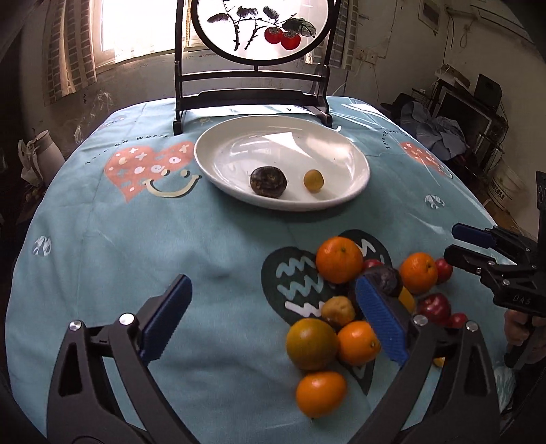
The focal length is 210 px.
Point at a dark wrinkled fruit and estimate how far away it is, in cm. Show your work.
Pixel: (268, 181)
Opposite edges: (250, 177), (286, 184)
Apparent size = √((286 − 250)² + (184 − 177)²) = 37 px
Actual size ≈ 4.3 cm
Distance = focal length × actual size / apparent size = 210 × 4.3 / 37 = 24.4 cm
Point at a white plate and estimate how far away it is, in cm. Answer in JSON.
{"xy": [238, 145], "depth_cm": 32.8}
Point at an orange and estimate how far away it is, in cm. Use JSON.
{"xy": [340, 259], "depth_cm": 17.3}
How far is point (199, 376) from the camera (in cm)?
11.7
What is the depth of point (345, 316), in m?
0.146
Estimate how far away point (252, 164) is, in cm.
29.4
